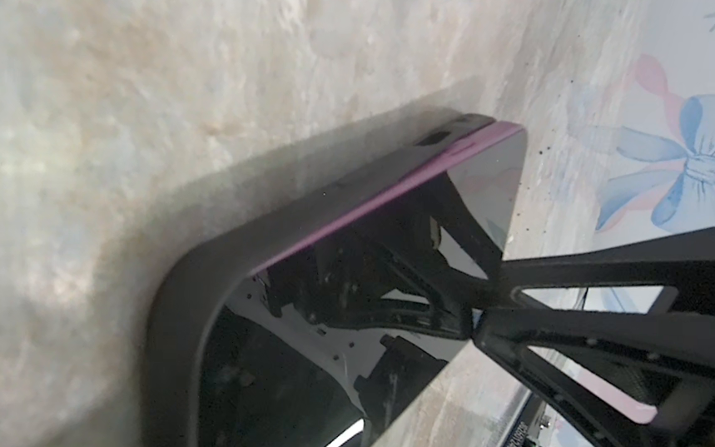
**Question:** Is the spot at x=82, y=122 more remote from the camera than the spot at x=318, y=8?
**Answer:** no

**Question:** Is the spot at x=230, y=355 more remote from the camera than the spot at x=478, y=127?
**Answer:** no

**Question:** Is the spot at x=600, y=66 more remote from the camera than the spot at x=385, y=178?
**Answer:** yes

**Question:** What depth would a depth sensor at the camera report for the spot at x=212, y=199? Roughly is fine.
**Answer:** About 9 cm from the camera.

